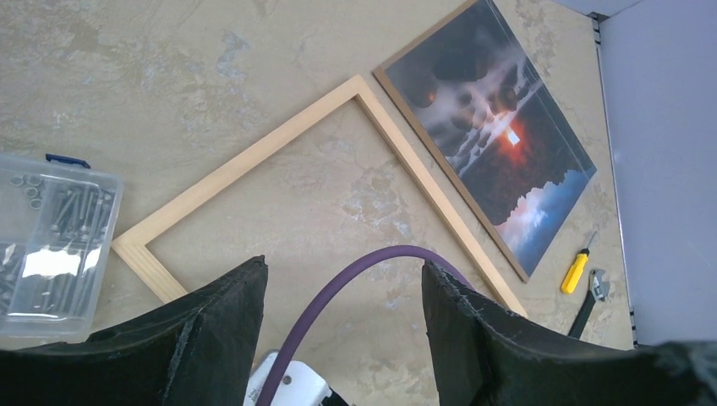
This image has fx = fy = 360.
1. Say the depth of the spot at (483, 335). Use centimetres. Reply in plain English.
Looking through the camera, the spot at (483, 335) is about 7.6 centimetres away.
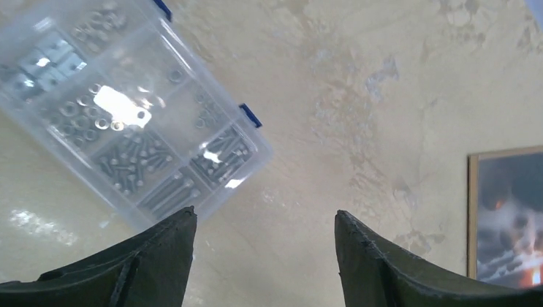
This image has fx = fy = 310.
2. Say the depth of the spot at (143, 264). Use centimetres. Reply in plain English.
Looking through the camera, the spot at (143, 264) is about 8.9 centimetres away.
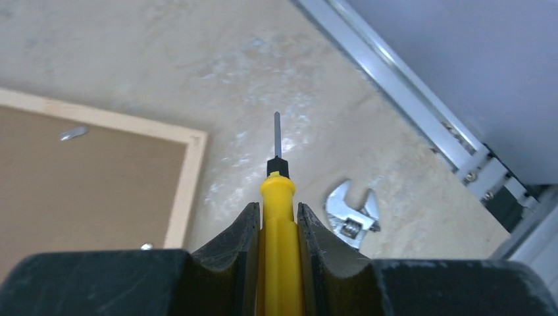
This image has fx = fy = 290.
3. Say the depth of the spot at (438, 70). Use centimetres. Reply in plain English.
Looking through the camera, the spot at (438, 70) is about 30.6 centimetres away.
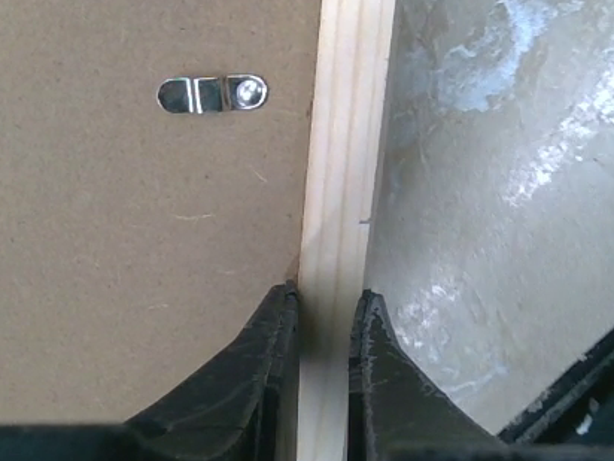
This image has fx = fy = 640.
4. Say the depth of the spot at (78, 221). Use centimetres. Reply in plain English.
Looking through the camera, the spot at (78, 221) is about 17.8 centimetres away.
